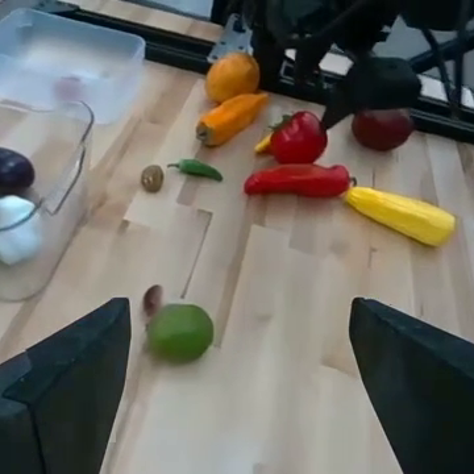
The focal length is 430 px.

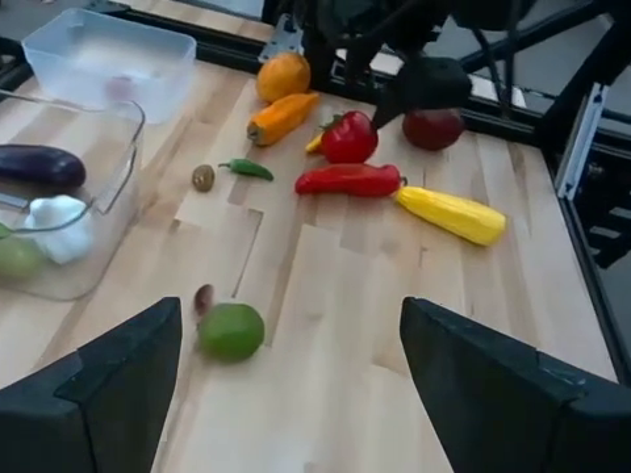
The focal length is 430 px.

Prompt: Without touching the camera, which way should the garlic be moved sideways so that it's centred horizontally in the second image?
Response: right

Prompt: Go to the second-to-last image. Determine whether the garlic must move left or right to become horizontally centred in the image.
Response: right

